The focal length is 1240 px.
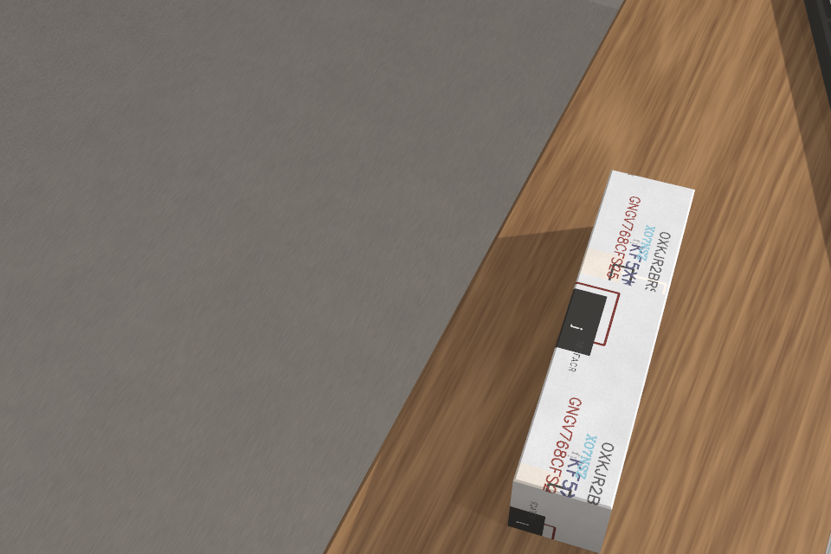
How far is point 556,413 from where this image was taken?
0.515 metres

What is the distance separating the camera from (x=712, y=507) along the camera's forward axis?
53.7cm

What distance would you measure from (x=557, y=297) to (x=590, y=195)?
2.67 inches

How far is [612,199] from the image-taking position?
0.583 m

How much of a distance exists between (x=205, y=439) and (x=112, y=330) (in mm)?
224

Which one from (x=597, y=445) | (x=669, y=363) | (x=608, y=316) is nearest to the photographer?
(x=597, y=445)

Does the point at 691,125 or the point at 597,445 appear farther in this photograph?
the point at 691,125

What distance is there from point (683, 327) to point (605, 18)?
5.137 feet

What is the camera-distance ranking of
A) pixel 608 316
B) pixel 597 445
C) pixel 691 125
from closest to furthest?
pixel 597 445 < pixel 608 316 < pixel 691 125

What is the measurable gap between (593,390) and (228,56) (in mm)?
1610

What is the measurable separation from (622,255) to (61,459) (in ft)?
3.924

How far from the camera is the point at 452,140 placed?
1918 mm

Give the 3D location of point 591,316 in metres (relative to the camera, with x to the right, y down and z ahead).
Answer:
(0.077, 0.017, 0.543)

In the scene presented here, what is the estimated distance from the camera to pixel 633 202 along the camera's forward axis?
22.88 inches

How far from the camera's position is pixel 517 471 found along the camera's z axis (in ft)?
1.639

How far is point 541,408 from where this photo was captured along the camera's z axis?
516mm

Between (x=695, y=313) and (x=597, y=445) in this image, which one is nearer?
(x=597, y=445)

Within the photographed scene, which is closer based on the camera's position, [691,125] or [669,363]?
[669,363]

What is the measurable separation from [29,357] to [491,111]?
789 millimetres

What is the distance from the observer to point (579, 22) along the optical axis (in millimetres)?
2073

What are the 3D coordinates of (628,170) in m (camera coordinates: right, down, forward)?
(0.112, -0.056, 0.650)

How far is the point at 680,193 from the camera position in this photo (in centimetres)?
58.4

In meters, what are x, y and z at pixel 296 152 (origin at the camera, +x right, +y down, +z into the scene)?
(-0.183, -0.191, 1.906)
